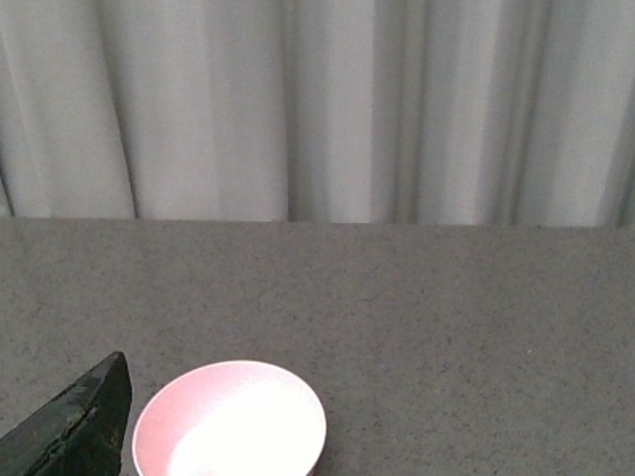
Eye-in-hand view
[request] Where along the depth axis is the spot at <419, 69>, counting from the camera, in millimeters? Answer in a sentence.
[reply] The spot at <419, 69> is at a depth of 667 mm.
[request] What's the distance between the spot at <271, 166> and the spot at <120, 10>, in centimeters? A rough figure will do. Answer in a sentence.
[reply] Measured in 3D, the distance from the spot at <271, 166> to the spot at <120, 10> is 22 cm.
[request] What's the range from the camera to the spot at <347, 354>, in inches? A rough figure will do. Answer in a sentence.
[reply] The spot at <347, 354> appears at a camera distance of 21 in.
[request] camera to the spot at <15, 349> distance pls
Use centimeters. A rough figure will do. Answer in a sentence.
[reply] The spot at <15, 349> sits 54 cm from the camera.
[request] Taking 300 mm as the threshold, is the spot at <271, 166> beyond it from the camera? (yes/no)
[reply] Yes.
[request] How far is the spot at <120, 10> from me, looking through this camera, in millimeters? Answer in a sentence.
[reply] The distance from the camera to the spot at <120, 10> is 614 mm.
